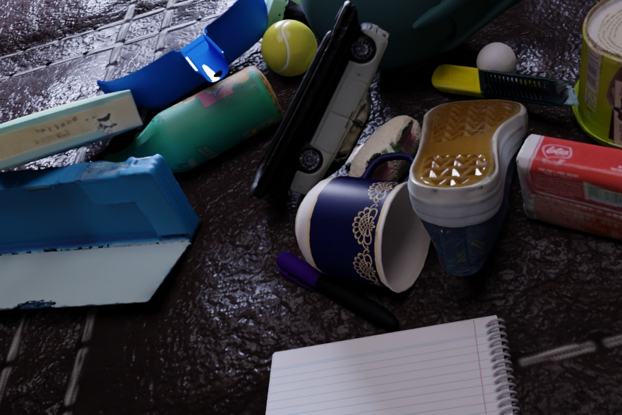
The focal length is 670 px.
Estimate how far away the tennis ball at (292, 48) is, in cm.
78.3
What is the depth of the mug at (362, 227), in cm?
54.0
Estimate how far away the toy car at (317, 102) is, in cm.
61.9
